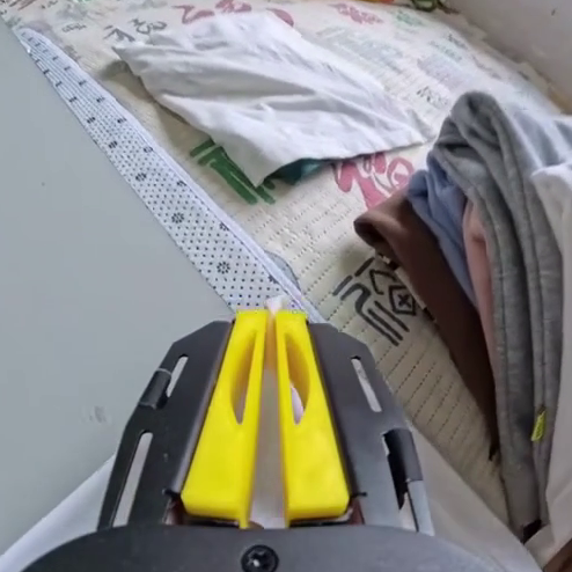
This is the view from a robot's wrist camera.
Input: closer to camera: pixel (143, 372) or pixel (108, 190)?
(1) pixel (143, 372) (2) pixel (108, 190)
Output: 1
Input: Range to pixel (334, 478)?
(1) 4.1 cm (2) 6.3 cm
Output: 2
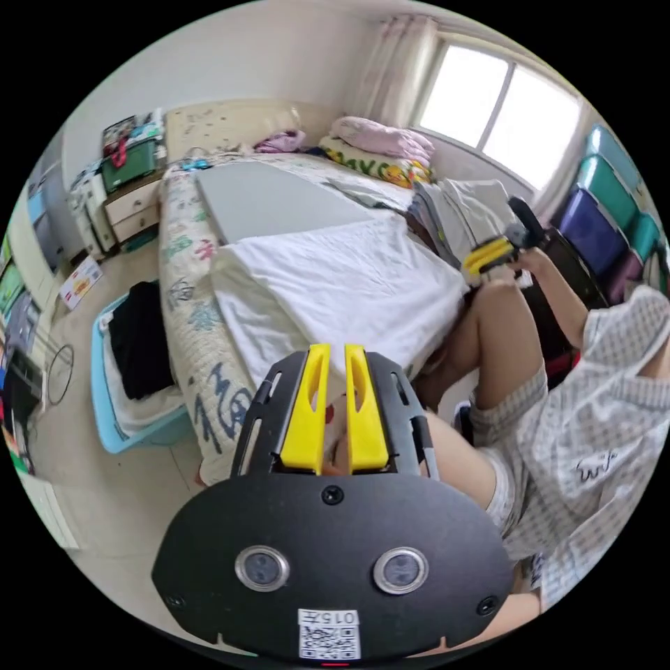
Input: closer to camera: pixel (321, 303) or pixel (192, 227)?
(1) pixel (321, 303) (2) pixel (192, 227)
Output: 1
Input: Range to pixel (407, 211)?
(1) 262.7 cm (2) 69.1 cm (3) 134.7 cm (4) 35.4 cm
Output: 2
